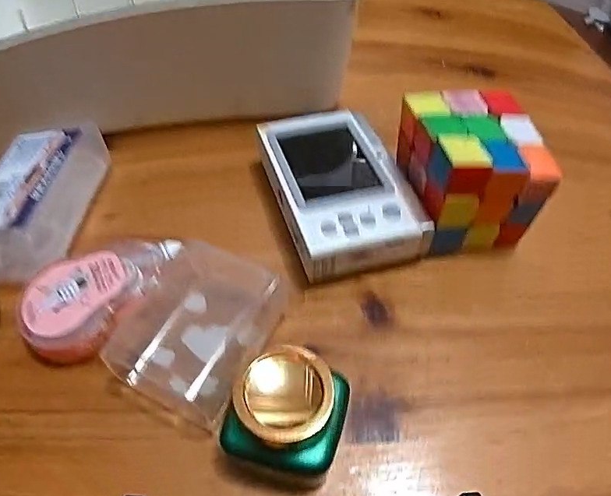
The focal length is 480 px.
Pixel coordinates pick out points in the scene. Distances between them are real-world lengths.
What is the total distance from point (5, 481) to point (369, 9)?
431 millimetres

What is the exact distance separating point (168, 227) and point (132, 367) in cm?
7.8

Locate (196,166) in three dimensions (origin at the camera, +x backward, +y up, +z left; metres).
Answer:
(-0.254, 0.046, 0.057)

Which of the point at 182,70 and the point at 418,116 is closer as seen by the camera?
the point at 418,116

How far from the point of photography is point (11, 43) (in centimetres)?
20.5

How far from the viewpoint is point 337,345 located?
0.187m

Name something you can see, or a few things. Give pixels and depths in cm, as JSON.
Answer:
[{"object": "gold cap", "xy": [284, 409], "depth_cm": 13.0}, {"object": "colour cube", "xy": [475, 168], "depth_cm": 17.5}]

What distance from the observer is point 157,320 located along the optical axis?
182mm

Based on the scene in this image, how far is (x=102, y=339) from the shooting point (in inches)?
7.16

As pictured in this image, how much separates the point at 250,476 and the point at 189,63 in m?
0.203

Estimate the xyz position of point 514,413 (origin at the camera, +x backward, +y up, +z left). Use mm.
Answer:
(-169, -61, -84)

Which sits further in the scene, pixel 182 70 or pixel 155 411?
pixel 182 70

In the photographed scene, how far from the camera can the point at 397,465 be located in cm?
15.6

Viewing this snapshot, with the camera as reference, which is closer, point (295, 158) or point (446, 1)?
point (295, 158)

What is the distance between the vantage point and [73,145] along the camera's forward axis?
220 millimetres

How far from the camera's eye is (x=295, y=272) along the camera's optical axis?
0.209 m

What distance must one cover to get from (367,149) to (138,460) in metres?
0.168

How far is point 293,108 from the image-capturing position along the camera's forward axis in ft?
0.884
